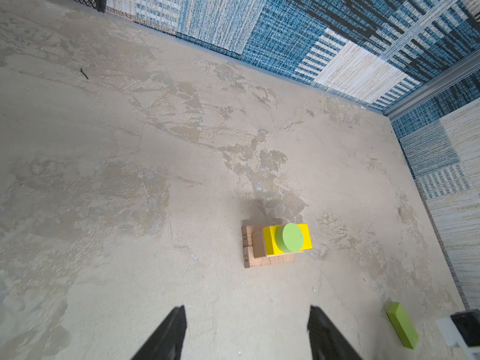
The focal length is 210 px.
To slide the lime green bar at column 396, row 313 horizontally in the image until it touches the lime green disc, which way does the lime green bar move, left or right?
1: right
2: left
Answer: 2: left
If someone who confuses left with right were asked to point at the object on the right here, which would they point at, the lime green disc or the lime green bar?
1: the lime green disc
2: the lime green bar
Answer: 1: the lime green disc
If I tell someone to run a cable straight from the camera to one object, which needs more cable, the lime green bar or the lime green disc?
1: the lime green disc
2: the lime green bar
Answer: 2: the lime green bar
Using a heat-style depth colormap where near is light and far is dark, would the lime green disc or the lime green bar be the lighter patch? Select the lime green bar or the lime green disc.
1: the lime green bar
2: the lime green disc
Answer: 2: the lime green disc
